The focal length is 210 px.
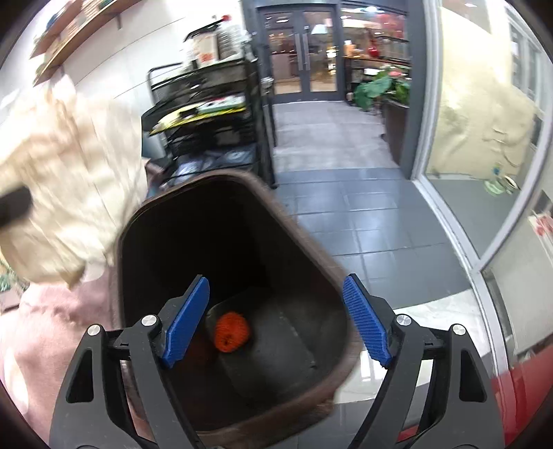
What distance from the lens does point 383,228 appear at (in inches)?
40.11

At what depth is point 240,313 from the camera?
1.433 feet

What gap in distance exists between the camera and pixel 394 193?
120.6 centimetres

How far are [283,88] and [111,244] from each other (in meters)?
4.275

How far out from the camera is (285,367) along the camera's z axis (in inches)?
13.48

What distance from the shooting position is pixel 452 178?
3.716 feet

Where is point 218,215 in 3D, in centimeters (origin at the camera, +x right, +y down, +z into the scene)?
(-9.1, -1.3, 32.1)

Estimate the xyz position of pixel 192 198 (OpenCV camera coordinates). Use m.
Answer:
(-0.124, -0.037, 0.291)

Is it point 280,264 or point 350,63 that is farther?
point 350,63

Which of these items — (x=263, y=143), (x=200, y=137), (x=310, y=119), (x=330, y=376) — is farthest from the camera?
(x=310, y=119)

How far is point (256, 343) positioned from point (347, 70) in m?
4.174

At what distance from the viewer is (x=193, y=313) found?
0.277 ft

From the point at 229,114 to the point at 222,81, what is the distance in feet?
0.477

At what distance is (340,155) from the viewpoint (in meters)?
1.881

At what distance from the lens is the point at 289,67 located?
3241 mm

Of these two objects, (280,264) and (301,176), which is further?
(301,176)

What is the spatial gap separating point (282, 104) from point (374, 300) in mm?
4264

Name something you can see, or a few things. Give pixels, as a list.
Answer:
- orange foam net (232, 332)
